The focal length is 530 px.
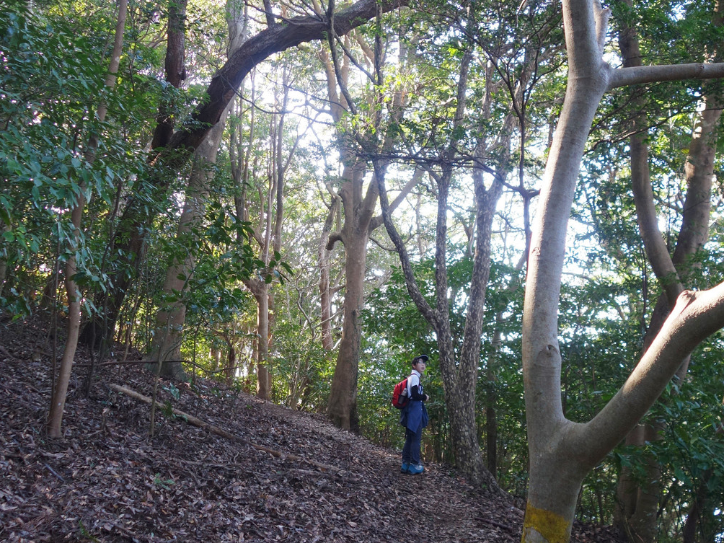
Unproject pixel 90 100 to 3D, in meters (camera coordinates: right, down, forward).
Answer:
(-1.82, -1.14, 3.57)

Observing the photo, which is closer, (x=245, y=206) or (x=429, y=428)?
(x=429, y=428)

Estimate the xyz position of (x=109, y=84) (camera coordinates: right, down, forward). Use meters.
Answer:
(-2.10, -1.55, 4.42)

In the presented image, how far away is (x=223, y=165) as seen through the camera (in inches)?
317

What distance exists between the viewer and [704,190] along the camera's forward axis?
7.68m

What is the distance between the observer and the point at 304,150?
1574cm

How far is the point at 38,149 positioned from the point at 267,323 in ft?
39.0

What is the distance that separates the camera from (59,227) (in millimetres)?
2954

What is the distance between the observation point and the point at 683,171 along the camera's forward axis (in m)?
8.64

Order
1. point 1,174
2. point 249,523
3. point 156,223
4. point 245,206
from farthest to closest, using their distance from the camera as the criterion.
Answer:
point 245,206 > point 156,223 > point 249,523 > point 1,174

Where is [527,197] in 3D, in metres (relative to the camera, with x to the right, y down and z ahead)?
(1.76, -0.78, 5.68)

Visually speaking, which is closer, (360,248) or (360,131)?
(360,131)

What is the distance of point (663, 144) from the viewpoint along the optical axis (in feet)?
27.4

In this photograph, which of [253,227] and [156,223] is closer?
[156,223]

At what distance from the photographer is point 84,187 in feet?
12.4

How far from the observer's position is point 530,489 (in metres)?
3.19

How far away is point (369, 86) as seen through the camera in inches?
408

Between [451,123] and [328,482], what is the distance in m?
5.86

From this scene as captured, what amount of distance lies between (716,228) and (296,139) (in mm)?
11373

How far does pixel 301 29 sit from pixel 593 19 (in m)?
6.55

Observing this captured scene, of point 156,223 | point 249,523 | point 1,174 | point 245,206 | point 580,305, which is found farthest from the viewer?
point 245,206

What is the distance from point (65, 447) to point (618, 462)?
5470 mm

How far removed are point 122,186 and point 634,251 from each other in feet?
25.0
